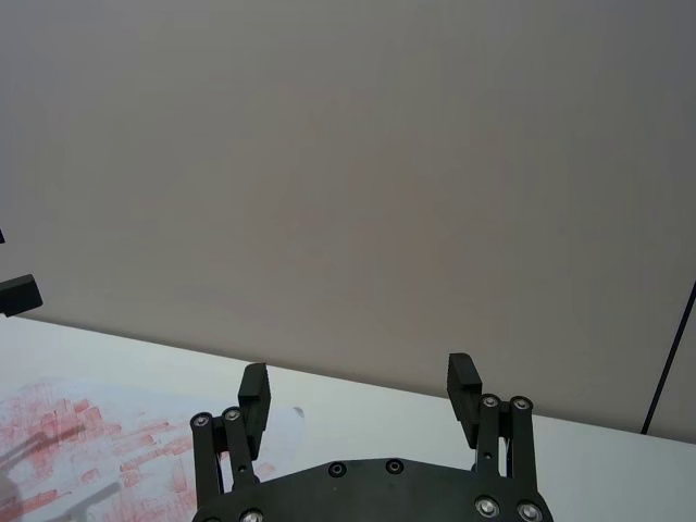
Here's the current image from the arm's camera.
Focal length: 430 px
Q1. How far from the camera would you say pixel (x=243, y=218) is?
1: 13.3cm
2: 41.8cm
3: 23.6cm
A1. 2

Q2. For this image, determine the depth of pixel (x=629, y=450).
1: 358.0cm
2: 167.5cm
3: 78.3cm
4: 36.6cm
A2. 4

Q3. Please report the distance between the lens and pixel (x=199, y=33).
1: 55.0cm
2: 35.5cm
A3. 2

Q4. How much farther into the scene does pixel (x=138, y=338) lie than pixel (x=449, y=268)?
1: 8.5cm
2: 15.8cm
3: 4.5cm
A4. 2

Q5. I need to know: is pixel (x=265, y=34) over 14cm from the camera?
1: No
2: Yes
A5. 2

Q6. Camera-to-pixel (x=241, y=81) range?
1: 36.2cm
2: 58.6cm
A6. 1

